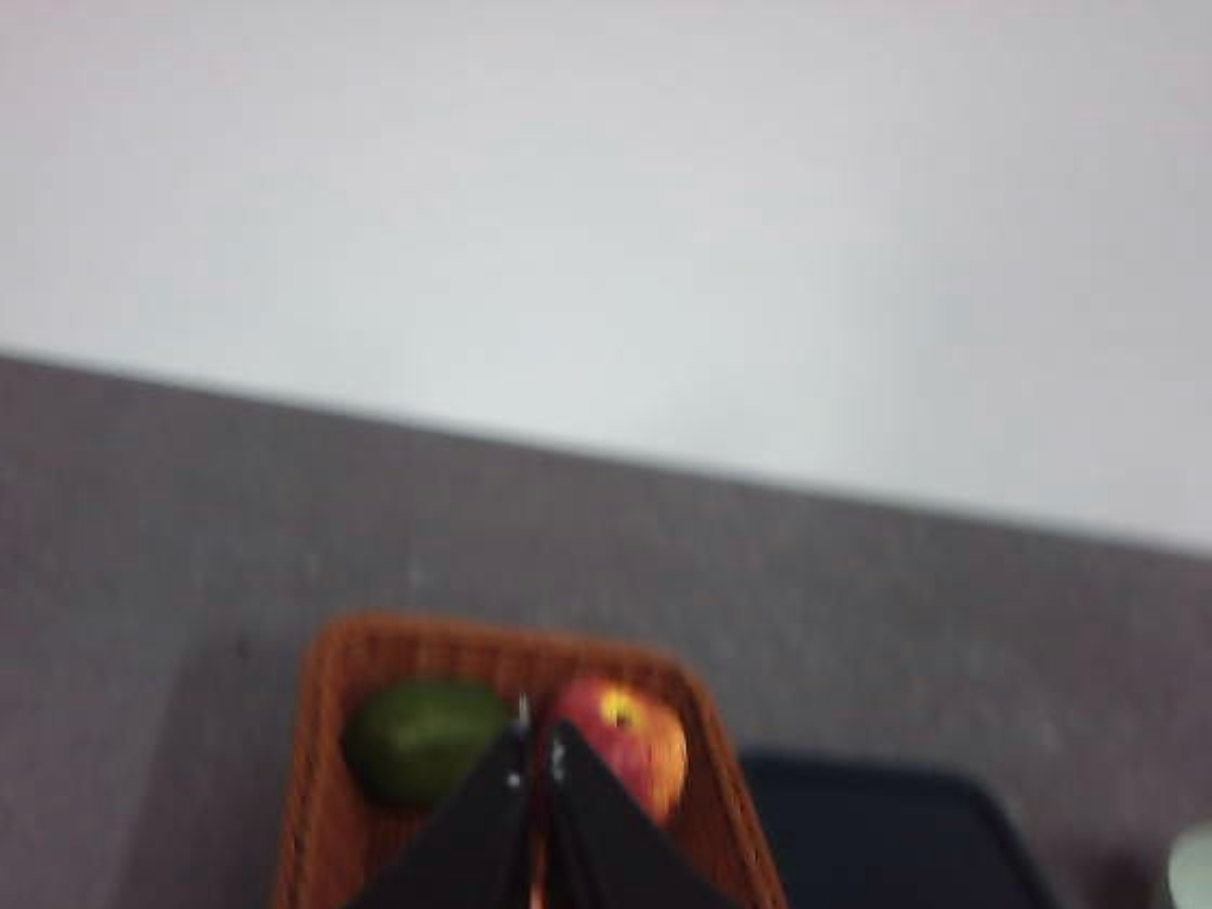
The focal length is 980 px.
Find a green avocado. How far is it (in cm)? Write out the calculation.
Position in the image: (412, 745)
Opposite edges: (366, 790), (473, 683)
Size in pixels = √((473 - 366)² + (790 - 683)²) = 151 px
True size ≈ 6.5 cm
Distance = focal length × true size / size in pixels = 980 × 6.5 / 151 = 42.2 cm
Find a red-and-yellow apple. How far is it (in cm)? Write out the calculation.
Position in the image: (628, 726)
Opposite edges: (575, 681), (683, 784)
Size in pixels = √((683 - 575)² + (784 - 681)²) = 149 px
True size ≈ 6.5 cm
Distance = focal length × true size / size in pixels = 980 × 6.5 / 149 = 42.8 cm
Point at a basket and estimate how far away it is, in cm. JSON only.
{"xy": [338, 842], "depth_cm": 39.1}
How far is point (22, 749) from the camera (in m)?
0.440
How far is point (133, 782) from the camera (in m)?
0.441
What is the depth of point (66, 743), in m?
0.449
